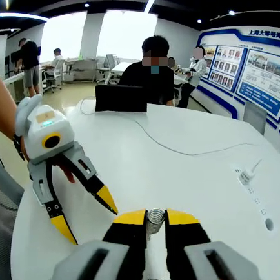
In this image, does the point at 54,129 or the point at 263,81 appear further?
the point at 263,81

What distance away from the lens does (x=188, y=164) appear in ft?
1.160

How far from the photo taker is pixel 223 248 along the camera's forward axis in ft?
0.131

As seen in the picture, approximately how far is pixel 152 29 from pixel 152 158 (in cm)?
450.1

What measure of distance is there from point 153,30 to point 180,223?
4691 millimetres

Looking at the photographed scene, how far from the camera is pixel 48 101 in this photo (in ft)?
8.677

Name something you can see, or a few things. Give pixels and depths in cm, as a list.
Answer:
- desk (122,141): 40.1 cm

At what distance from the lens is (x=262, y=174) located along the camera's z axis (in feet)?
1.125

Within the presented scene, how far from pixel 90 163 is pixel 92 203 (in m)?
0.089

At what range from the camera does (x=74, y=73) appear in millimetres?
3747

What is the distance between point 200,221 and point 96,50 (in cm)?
468.9

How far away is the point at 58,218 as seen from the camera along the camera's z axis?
0.134m

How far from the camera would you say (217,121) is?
0.686 m

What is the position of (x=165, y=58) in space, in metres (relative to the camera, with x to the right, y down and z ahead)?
(0.163, -0.576, 0.830)

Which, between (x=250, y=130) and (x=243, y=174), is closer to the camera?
(x=243, y=174)

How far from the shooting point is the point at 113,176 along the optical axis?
0.292 m

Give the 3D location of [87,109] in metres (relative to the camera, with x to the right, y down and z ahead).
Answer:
(-0.234, -0.135, 0.560)

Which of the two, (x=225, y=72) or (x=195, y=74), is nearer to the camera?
(x=195, y=74)
